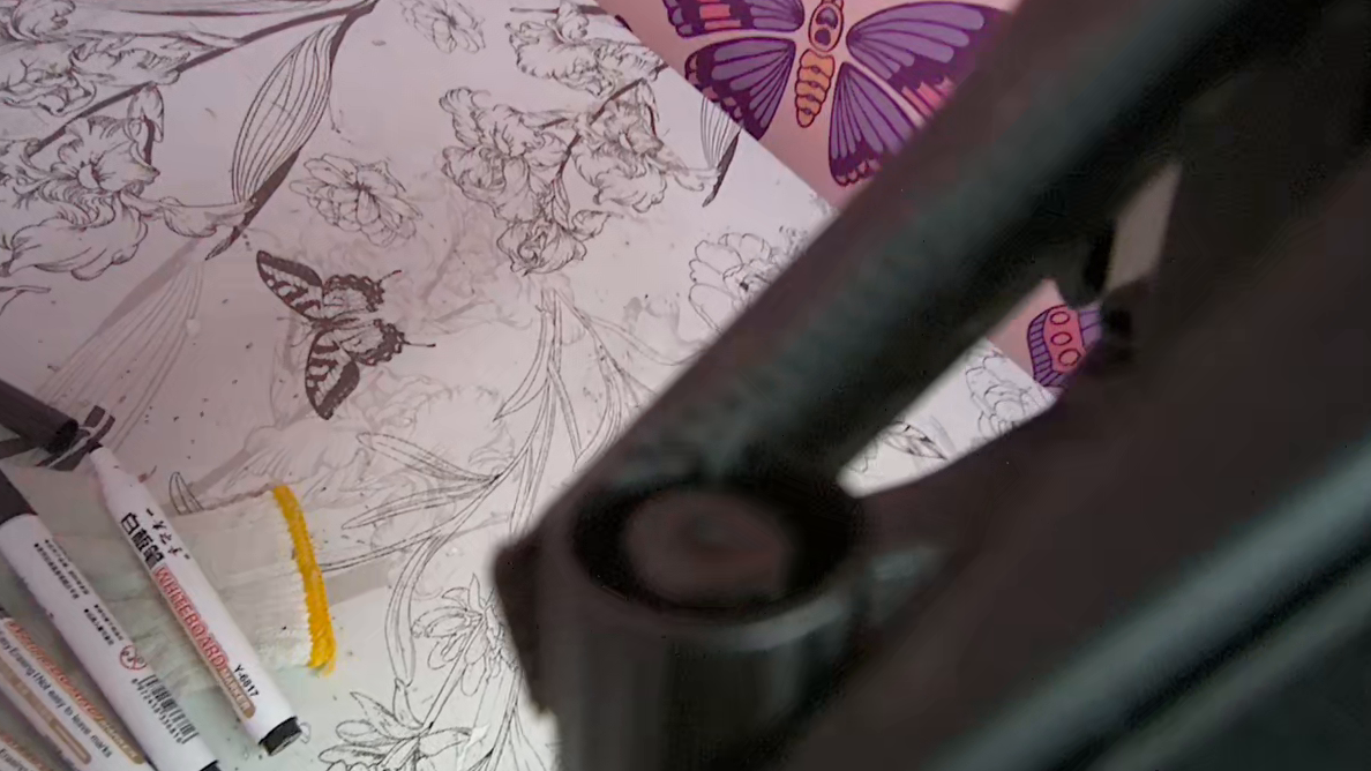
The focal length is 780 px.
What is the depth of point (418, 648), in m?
0.306
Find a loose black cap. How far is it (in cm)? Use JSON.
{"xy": [21, 414], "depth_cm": 28.1}
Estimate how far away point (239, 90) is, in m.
0.413
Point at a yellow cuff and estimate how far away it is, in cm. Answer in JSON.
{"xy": [312, 579], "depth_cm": 29.3}
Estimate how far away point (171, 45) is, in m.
0.411
